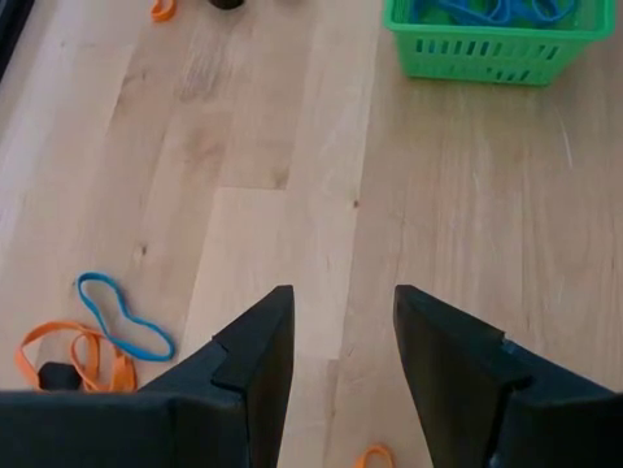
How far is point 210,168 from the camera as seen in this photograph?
0.282 m

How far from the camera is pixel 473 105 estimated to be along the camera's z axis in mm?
267

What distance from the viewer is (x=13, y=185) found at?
30.4cm

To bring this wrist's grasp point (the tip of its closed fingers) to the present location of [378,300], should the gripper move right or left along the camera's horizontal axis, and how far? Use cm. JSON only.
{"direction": "right", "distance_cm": 2.9}

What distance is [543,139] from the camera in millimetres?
253

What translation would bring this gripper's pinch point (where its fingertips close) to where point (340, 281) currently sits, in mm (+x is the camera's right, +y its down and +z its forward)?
(8, 7, 136)

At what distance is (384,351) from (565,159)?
15.4cm

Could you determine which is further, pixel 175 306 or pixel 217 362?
pixel 175 306

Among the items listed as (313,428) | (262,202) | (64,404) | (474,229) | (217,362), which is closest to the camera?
(64,404)

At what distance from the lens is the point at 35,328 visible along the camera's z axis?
0.263 m

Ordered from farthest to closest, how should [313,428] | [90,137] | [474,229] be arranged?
[90,137] > [474,229] > [313,428]

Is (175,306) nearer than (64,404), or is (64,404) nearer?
(64,404)

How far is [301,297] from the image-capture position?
246mm

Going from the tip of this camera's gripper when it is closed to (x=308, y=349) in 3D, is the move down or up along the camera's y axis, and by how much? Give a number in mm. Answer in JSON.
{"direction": "down", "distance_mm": 44}

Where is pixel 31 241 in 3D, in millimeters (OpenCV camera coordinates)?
(-193, 5, 287)

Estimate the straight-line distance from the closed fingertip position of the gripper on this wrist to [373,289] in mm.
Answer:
134

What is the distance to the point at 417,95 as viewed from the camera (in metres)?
0.275

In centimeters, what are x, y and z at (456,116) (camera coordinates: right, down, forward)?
(9.1, -7.4, 26.6)

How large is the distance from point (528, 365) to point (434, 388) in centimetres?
2.2

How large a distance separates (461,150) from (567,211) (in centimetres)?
6.9

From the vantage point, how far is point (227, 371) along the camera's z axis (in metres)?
0.063

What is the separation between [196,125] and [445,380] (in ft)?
0.863

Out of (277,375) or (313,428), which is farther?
(313,428)

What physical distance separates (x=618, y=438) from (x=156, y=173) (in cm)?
28.9

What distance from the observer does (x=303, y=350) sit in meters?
0.236

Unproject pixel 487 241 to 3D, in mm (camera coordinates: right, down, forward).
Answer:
(100, 4, 239)

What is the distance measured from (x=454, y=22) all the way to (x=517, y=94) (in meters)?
0.066
